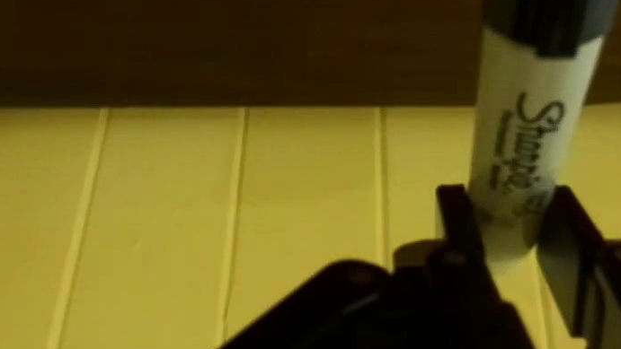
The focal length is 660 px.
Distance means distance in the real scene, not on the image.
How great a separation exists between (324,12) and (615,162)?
0.185 metres

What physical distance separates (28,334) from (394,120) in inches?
8.60

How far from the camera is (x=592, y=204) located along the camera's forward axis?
0.348 m

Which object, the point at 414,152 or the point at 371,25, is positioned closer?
the point at 371,25

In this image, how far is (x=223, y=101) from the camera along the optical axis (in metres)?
0.388

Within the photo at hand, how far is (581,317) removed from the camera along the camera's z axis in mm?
134

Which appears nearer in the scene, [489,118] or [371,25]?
[489,118]

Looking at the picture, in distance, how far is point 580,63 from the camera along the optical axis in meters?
0.111

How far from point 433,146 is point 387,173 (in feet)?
0.102

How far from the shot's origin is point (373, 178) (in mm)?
364

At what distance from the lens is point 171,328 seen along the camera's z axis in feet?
1.119

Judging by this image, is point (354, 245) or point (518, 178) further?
point (354, 245)

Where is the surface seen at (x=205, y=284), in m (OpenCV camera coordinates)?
(-0.053, 0.056, 0.349)

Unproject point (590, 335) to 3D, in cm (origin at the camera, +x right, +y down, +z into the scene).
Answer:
(5.7, 3.3, 12.9)

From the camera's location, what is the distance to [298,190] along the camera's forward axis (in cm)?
36.6

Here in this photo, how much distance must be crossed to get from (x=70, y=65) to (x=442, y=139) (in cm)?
20.5

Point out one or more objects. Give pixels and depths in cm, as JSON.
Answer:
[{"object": "sharpie", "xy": [535, 109], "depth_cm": 12.0}]

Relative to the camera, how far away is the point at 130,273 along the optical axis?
14.00 inches
